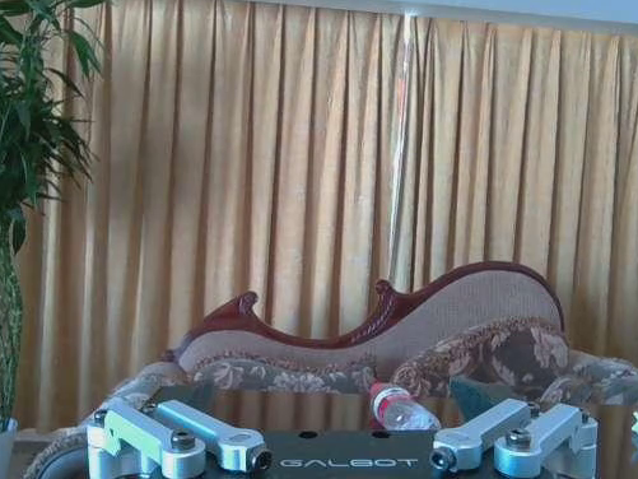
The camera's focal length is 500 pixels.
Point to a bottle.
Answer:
[404, 408]
